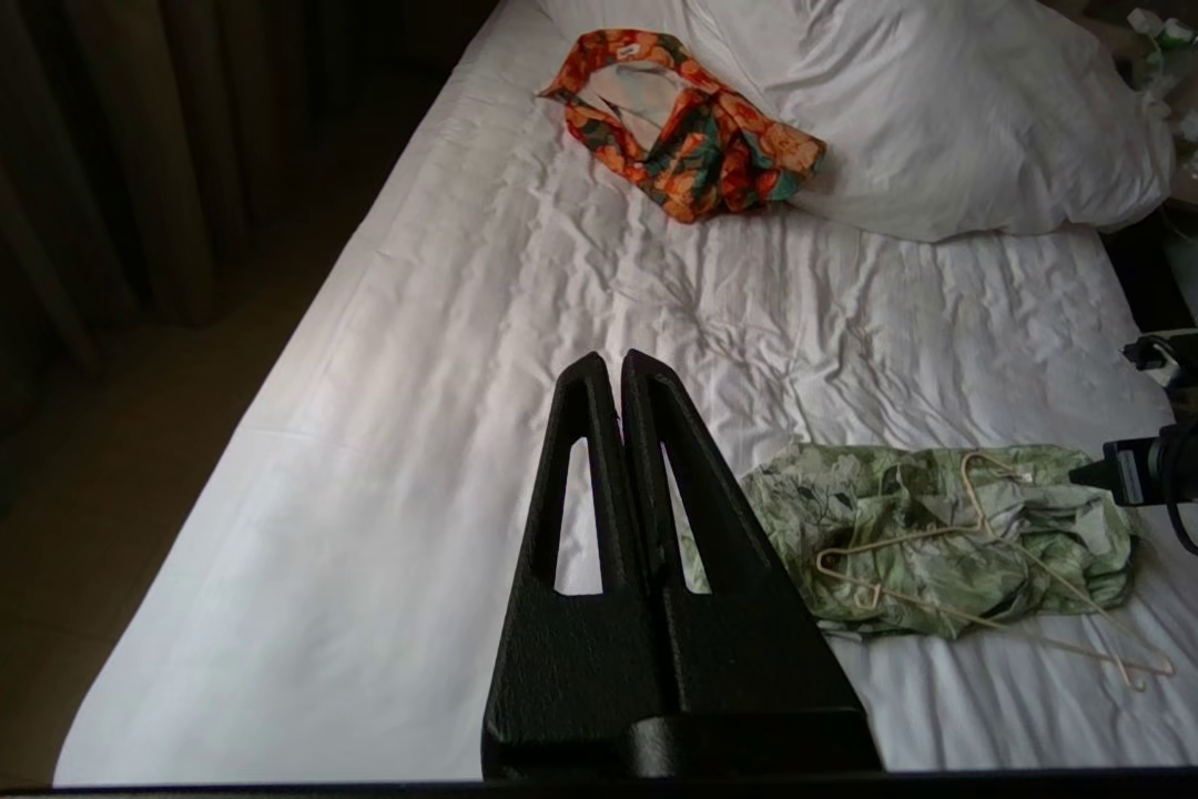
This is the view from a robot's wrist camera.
(1) i wonder if the orange patterned garment is wider than 30 cm
Return JSON.
Solution: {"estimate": false}
(2) what depth is the orange patterned garment at
Answer in cm. Return JSON.
Solution: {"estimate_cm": 103.8}
(3) If I'm looking through this camera, how far away is the pillow located at x=976, y=114? Answer in cm. Return JSON.
Solution: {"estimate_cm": 103.7}
